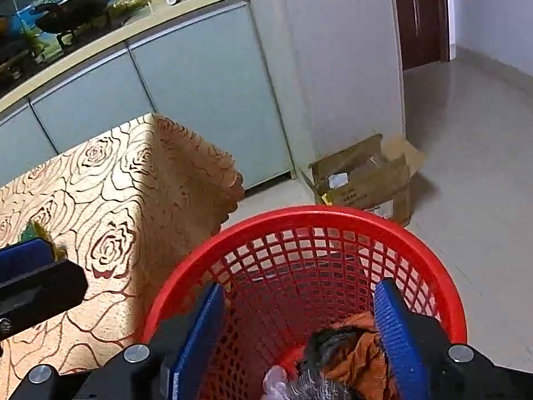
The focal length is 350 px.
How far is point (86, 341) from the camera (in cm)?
20.7
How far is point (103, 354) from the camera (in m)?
0.197
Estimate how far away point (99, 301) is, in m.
0.233
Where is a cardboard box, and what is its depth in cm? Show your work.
Position in the image: (369, 175)
Edge pixels: (323, 158), (409, 182)
Apparent size = √((409 - 323)² + (182 - 158)²) = 89 px
Actual size ≈ 26.4 cm
Distance = focal length × actual size / apparent size = 350 × 26.4 / 89 = 103.8 cm
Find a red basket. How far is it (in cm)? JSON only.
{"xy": [294, 271], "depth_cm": 29.9}
